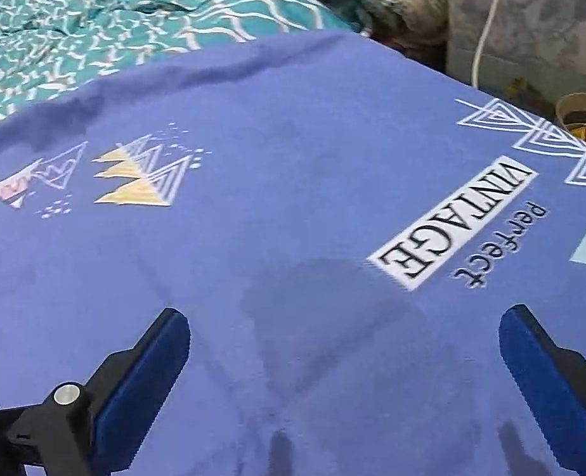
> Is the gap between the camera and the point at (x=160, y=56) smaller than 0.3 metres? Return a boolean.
false
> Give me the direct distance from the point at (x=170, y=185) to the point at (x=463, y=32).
0.55 metres
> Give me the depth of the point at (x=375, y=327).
0.20 metres
